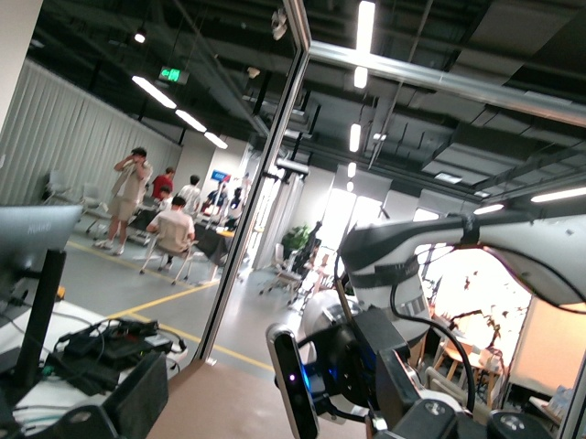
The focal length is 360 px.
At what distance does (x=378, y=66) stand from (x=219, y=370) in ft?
4.017

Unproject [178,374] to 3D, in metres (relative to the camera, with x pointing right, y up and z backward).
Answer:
(-0.366, -0.470, -1.095)

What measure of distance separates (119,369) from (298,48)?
45.99 inches

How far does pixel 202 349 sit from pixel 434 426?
1256 mm

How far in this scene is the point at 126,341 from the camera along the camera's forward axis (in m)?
1.082

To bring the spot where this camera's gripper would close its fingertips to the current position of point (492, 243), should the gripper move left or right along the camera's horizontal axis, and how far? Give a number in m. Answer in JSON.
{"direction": "right", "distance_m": 0.272}

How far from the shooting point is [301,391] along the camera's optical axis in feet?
1.173

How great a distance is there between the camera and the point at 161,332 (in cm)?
127.2

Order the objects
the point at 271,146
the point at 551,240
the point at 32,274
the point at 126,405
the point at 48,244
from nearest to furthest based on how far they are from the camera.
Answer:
the point at 126,405 < the point at 551,240 < the point at 32,274 < the point at 48,244 < the point at 271,146

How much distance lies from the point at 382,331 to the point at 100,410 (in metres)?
0.289

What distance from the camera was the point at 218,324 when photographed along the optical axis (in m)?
1.245

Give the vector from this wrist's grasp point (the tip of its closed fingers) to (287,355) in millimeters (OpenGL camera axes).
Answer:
(2, -72, -195)

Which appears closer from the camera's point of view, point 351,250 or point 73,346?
point 351,250

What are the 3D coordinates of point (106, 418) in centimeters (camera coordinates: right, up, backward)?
(-5.6, -5.7, -10.3)

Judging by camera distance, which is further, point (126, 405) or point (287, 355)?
point (287, 355)

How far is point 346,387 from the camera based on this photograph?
0.357m

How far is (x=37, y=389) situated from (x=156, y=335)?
418 mm

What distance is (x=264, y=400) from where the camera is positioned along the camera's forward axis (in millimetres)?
1113

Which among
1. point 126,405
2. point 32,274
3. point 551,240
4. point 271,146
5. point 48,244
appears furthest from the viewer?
point 271,146

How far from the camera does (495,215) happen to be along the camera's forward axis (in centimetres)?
47.6

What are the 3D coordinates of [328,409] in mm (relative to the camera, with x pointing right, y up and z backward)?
(35, -200, -379)

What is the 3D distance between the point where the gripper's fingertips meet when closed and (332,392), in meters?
0.242

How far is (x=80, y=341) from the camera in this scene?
98.0cm

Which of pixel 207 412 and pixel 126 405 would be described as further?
pixel 207 412

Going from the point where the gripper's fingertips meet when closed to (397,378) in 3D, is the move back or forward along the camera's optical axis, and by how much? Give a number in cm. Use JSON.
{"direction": "back", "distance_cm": 4.1}

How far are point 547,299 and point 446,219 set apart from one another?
0.176m

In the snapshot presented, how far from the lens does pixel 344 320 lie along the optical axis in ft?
1.304
